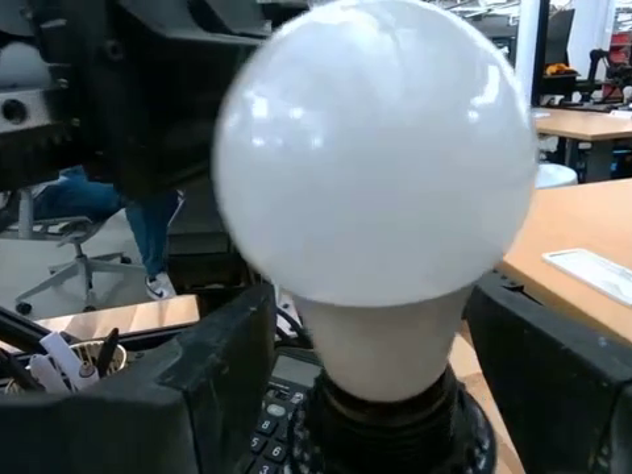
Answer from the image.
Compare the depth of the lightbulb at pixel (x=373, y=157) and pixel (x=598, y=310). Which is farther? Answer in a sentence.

Of the lightbulb at pixel (x=373, y=157) and pixel (x=598, y=310), the one sitting further away is pixel (x=598, y=310).

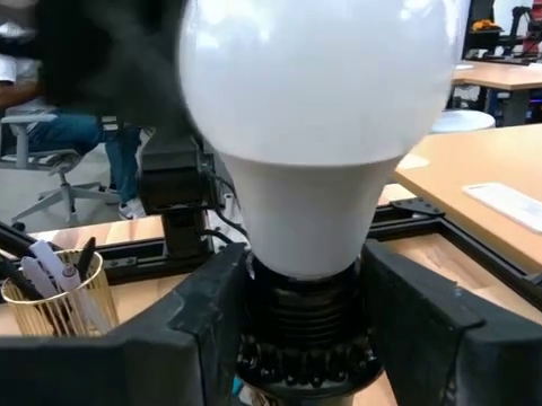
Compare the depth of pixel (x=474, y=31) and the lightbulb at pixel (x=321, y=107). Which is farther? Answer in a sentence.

Of pixel (x=474, y=31) and the lightbulb at pixel (x=321, y=107), the one sitting further away is pixel (x=474, y=31).

